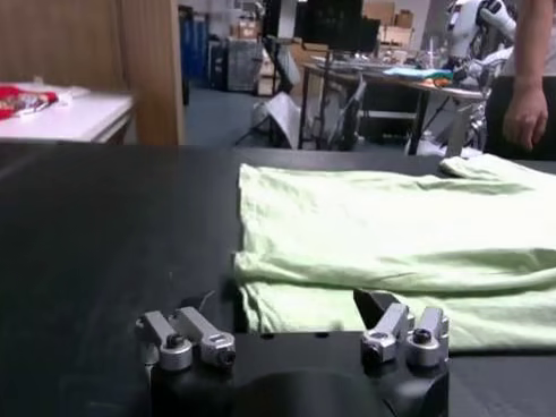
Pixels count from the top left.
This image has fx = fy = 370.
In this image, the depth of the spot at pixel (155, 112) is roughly 108.3 cm.
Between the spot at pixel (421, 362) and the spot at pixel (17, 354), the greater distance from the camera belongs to the spot at pixel (17, 354).
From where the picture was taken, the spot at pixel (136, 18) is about 110.4 cm away.
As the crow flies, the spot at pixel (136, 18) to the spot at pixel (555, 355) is 124.4 cm.
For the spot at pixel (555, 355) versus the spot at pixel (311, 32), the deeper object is the spot at pixel (311, 32).
